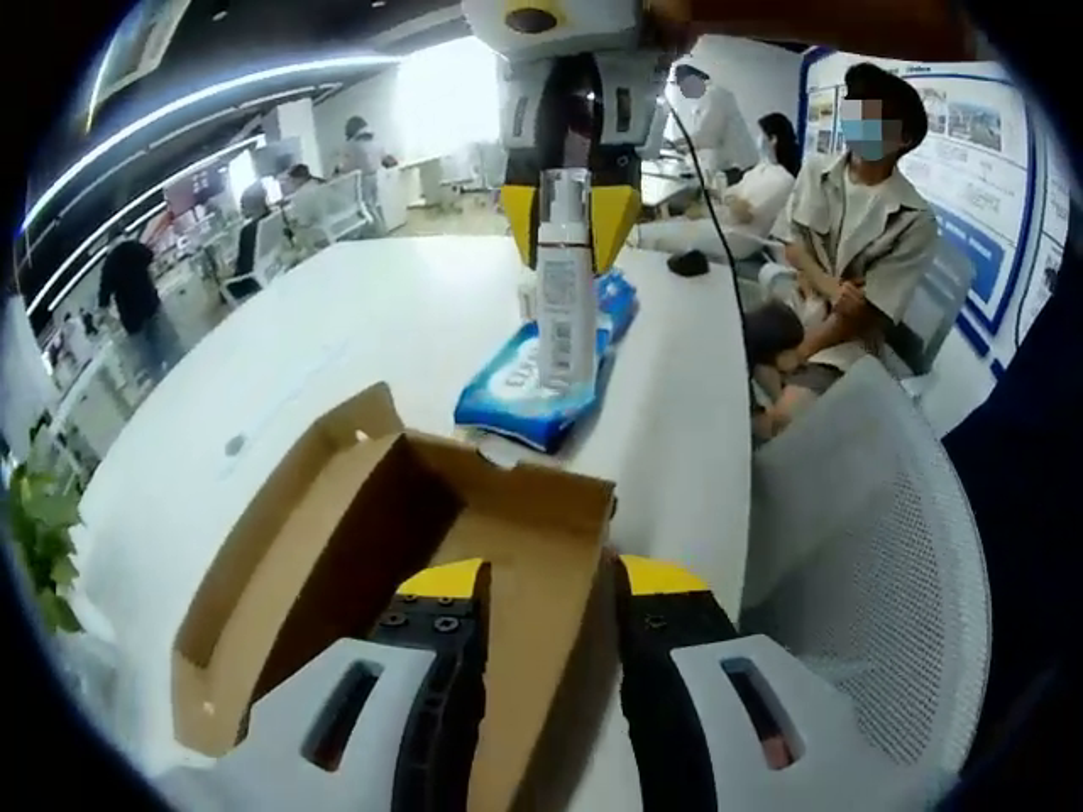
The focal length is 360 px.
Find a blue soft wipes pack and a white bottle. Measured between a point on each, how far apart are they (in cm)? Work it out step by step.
Blue soft wipes pack: pixel (505, 401), depth ≈ 33.2 cm
White bottle: pixel (566, 266), depth ≈ 17.0 cm
Difference in the image plane ≈ 8.5 cm
Depth difference = 33.2 - 17.0 = 16.2 cm
Distance = √(difference in the image plane² + depth difference²) = √(8.5² + 16.2²) = 18.3 cm
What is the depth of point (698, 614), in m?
0.07
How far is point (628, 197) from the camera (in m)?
0.15
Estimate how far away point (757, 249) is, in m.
1.34
